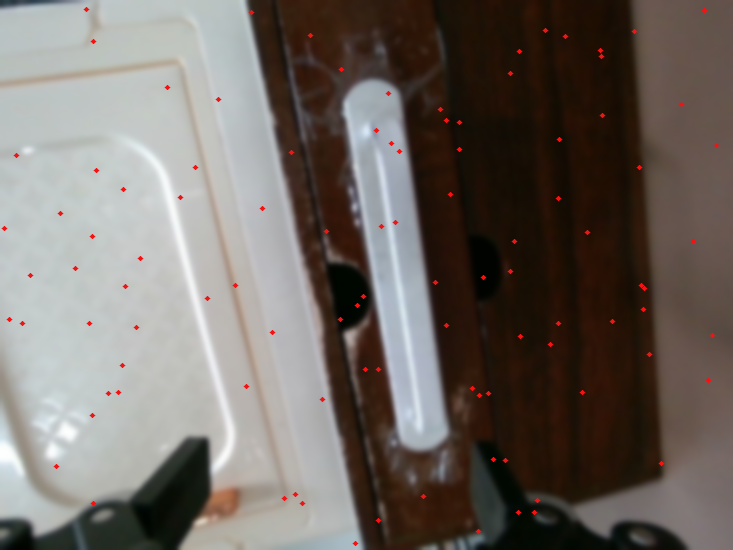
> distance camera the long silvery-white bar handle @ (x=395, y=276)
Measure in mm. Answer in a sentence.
The camera sees the long silvery-white bar handle @ (x=395, y=276) at a depth of 241mm.
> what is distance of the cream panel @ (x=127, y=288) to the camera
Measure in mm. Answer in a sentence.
The depth of the cream panel @ (x=127, y=288) is 250mm.
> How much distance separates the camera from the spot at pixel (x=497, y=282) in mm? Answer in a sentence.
The range from the camera to the spot at pixel (x=497, y=282) is 265mm.
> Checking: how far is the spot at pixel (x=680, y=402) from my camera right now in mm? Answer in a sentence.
Seen from the camera, the spot at pixel (x=680, y=402) lies at a depth of 280mm.
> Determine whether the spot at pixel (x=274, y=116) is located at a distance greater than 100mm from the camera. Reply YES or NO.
YES
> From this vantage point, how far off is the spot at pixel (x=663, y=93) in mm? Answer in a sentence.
In camera coordinates, the spot at pixel (x=663, y=93) has a depth of 244mm.
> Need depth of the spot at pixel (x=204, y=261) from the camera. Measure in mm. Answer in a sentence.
The camera is separated from the spot at pixel (x=204, y=261) by 252mm.
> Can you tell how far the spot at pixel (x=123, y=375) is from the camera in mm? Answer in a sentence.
From the viewpoint of this photo, the spot at pixel (x=123, y=375) is 258mm away.
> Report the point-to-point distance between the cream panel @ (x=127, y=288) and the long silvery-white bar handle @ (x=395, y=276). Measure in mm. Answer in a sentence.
A string stretched from the cream panel @ (x=127, y=288) to the long silvery-white bar handle @ (x=395, y=276) would measure 151mm.
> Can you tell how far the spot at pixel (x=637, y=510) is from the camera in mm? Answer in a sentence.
The spot at pixel (x=637, y=510) appears at a camera distance of 346mm.
